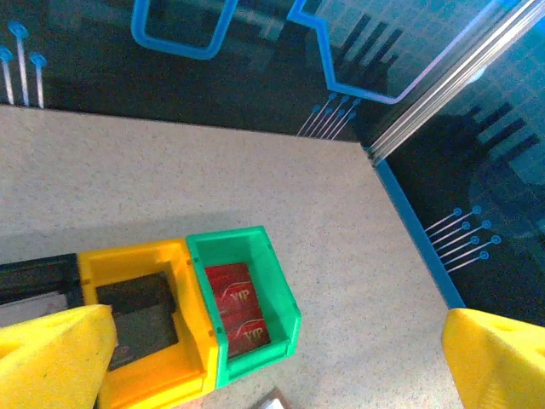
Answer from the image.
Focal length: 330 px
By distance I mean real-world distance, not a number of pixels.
Calculate the distance from pixel 391,91 to pixel 513,221. -> Around 14.8 in
Camera distance of pixel 513,221? -> Around 26.3 in
From where the camera sits, does pixel 391,91 lie nearer than pixel 184,61? -> Nope
I'd like the distance from the camera to pixel 67,271. -> Around 14.0 in
Find the depth of pixel 308,54. -> Around 23.3 in
